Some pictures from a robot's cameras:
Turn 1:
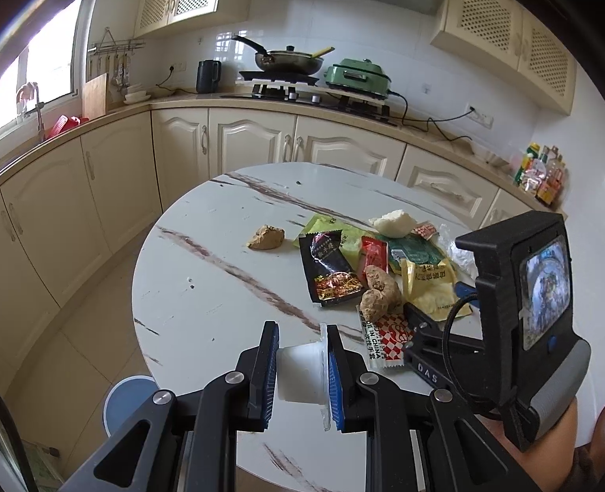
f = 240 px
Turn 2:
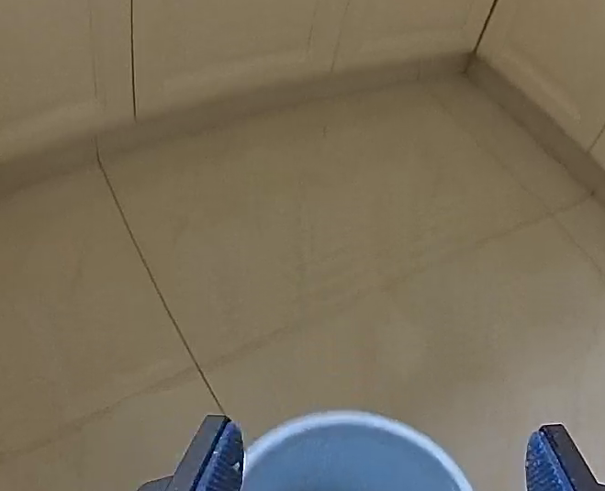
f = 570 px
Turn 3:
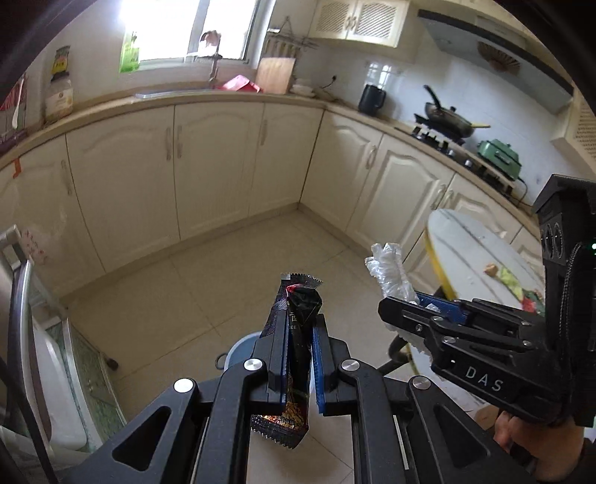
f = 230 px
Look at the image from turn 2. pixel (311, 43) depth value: 1218 mm
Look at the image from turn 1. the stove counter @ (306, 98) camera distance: 1109 mm
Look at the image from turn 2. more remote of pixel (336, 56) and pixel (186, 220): pixel (336, 56)
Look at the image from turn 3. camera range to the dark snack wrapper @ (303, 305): 119 mm
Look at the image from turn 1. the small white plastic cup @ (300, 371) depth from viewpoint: 105 mm
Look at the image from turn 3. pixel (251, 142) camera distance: 1103 mm
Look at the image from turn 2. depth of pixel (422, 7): 1293 mm
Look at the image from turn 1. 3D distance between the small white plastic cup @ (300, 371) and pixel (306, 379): 5 mm
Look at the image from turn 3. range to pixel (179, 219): 1078 mm
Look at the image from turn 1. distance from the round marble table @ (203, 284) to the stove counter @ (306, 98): 1120 mm
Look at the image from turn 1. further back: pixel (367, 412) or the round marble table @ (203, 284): the round marble table @ (203, 284)
